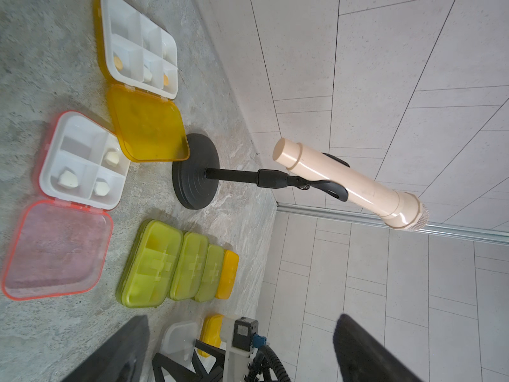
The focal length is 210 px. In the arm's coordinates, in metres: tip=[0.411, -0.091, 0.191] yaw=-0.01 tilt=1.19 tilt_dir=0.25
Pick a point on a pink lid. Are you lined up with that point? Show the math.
Pink lid: pixel (59, 248)
Spot straight below the gripper: (26, 252)
Error right in the image ~ 0.021 m
Error up in the image ~ -0.006 m
Image right, in the arm's axes = (cos(yaw), sin(yaw)) = (cos(-0.01), sin(-0.01)) = (1.000, -0.010)
Image up, in the arm's axes = (-sin(yaw), cos(yaw)) = (0.010, 1.000)
Move = error right * image right + error up * image up = 0.021 * (1.000, -0.010) + (-0.006) * (0.010, 1.000) = (0.021, -0.006) m
Goal = tip + move = (0.411, -0.091) + (0.021, -0.006) = (0.432, -0.097) m
Length of the move = sqrt(0.021**2 + (-0.006)**2) = 0.022 m
Lined up (within 0.02 m)? 0.022 >= 0.02, so no
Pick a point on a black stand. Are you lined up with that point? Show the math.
Black stand: pixel (197, 173)
Spot straight below the gripper: (26, 252)
Error right in the image ~ 0.197 m
Error up in the image ~ 0.036 m
Image right, in the arm's axes = (cos(yaw), sin(yaw)) = (cos(-0.01), sin(-0.01)) = (1.000, -0.010)
Image up, in the arm's axes = (-sin(yaw), cos(yaw)) = (0.010, 1.000)
Move = error right * image right + error up * image up = 0.197 * (1.000, -0.010) + 0.036 * (0.010, 1.000) = (0.197, 0.034) m
Goal = tip + move = (0.411, -0.091) + (0.197, 0.034) = (0.608, -0.057) m
Length of the move = sqrt(0.197**2 + 0.034**2) = 0.200 m
Lined up (within 0.02 m)? 0.200 >= 0.02, so no
